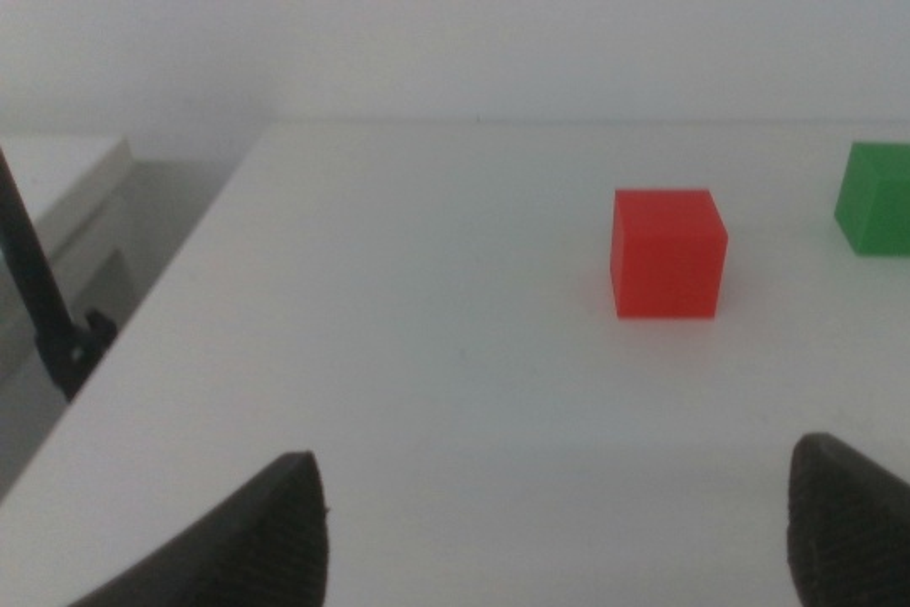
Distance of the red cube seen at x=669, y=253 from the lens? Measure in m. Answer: It's about 0.374 m away.
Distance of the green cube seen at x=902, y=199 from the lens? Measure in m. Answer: It's about 0.427 m away.
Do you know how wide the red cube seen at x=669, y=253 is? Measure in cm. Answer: Around 5.5 cm, I'd say.
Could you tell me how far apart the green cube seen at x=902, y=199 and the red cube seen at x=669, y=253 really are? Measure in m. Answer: About 0.151 m, straight-line.
